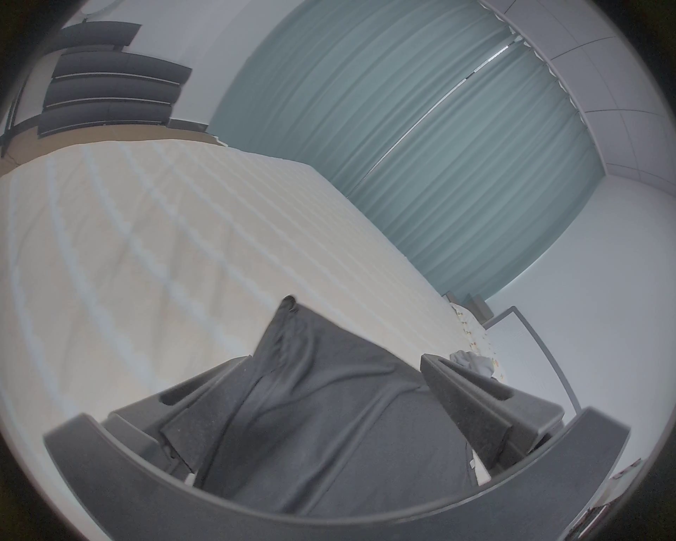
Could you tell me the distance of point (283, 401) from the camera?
0.158 meters

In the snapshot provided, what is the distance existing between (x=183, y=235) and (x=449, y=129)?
1.697 metres

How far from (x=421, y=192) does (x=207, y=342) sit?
156.6cm

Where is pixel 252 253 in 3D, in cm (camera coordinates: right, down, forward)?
(-13.3, -2.7, 27.3)

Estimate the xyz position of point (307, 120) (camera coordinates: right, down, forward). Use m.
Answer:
(-0.243, -1.218, 1.217)

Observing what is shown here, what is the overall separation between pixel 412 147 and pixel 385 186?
1.228 feet

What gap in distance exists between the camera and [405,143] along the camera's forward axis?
3.843ft

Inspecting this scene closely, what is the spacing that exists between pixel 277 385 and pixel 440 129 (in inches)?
67.40

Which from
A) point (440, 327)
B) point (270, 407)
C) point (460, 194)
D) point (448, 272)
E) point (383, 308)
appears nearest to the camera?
point (270, 407)

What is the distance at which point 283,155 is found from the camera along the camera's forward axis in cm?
137.8

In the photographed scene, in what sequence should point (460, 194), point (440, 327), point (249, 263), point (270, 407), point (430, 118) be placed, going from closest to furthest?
point (270, 407) → point (249, 263) → point (440, 327) → point (430, 118) → point (460, 194)

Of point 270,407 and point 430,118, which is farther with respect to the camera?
point 430,118

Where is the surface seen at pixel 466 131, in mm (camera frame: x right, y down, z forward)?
(998, -1075, 1002)

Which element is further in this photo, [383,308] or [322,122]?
[322,122]

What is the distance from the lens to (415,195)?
52.31 inches

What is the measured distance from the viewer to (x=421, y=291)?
903 millimetres

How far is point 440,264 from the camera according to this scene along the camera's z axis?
5.039 ft

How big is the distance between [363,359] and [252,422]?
19.1 cm

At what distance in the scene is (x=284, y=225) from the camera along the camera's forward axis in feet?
1.293

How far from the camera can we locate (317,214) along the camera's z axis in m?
0.578

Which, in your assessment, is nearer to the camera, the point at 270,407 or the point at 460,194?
the point at 270,407

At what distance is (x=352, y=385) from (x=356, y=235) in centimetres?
58.1

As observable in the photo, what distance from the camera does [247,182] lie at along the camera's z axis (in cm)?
40.6
